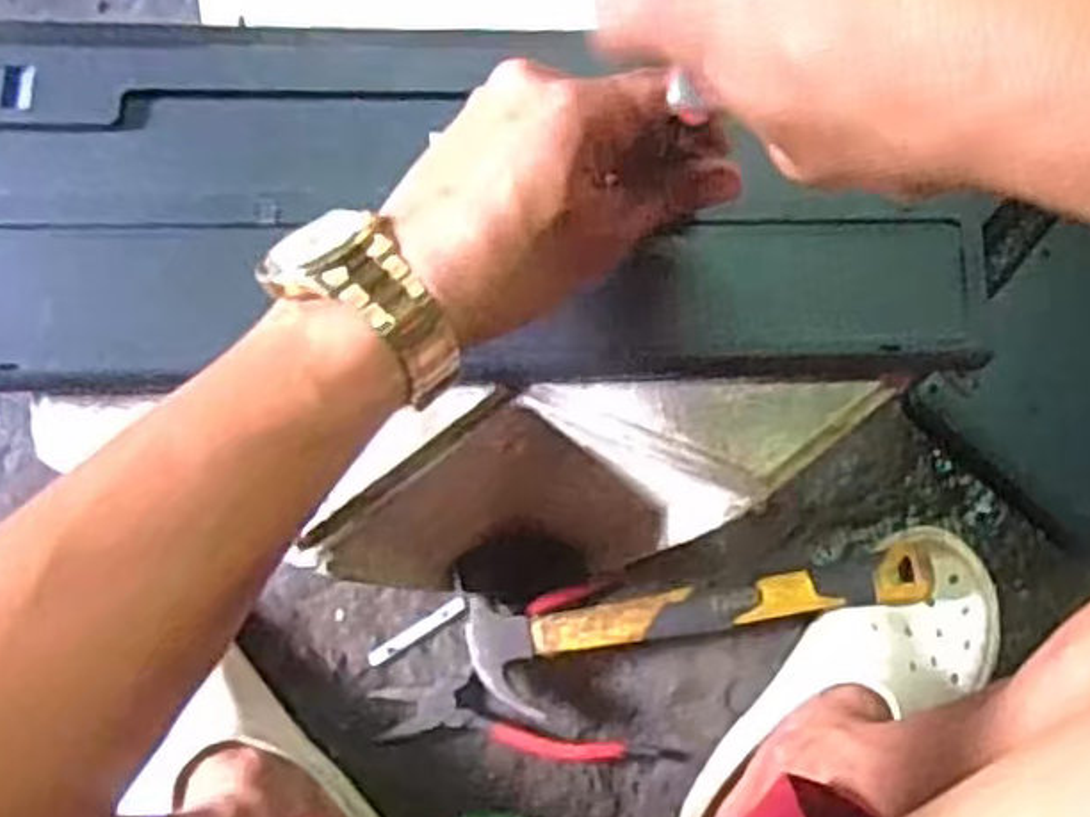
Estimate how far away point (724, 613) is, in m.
0.66
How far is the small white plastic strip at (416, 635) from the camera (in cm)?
70.6
